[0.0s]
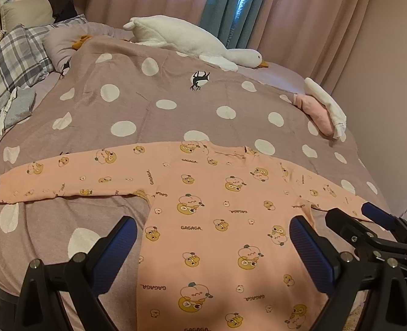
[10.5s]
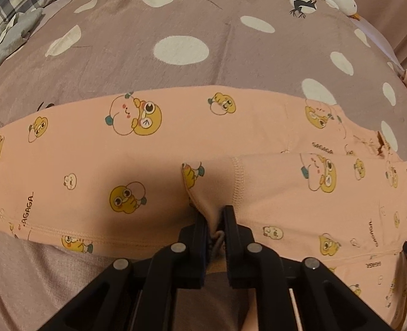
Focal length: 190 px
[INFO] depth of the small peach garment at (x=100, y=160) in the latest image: 4.9 in
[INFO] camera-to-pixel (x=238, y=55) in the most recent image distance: 8.0 in
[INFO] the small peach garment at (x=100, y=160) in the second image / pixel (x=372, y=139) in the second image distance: 13.4 in
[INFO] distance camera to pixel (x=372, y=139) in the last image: 7.6 in
